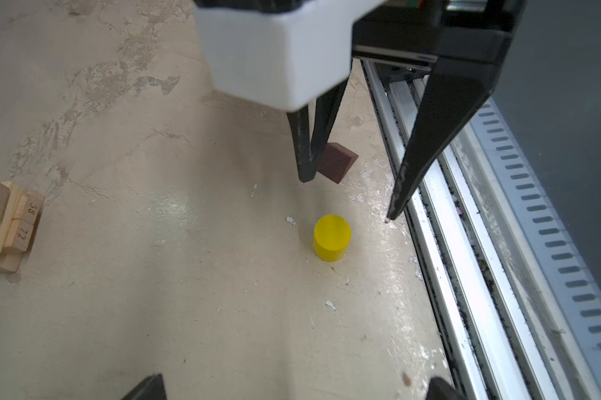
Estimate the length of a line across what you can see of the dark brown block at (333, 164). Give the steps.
True span ≈ 3.3 cm
Edges: (326, 176), (345, 147)
Span in the image = sqrt((345 - 326)^2 + (176 - 147)^2) = 35 px
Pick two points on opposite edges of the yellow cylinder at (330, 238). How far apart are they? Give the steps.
True span ≈ 3.0 cm
Edges: (314, 238), (350, 238)
Span in the image = 350 - 314 = 36 px
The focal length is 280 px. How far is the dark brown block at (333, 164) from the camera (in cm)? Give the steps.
Distance = focal length * true span / span in the image = 280 * 3.3 / 35 = 26.4 cm
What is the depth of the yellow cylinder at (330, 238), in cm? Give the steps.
Distance = focal length * true span / span in the image = 280 * 3.0 / 36 = 23.3 cm
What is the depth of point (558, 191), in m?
0.27
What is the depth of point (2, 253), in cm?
24.4
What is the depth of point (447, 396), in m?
0.08
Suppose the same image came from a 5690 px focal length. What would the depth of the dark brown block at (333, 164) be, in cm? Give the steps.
Distance = focal length * true span / span in the image = 5690 * 3.3 / 35 = 536.5 cm
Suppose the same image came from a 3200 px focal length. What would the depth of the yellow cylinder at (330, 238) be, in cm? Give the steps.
Distance = focal length * true span / span in the image = 3200 * 3.0 / 36 = 266.7 cm
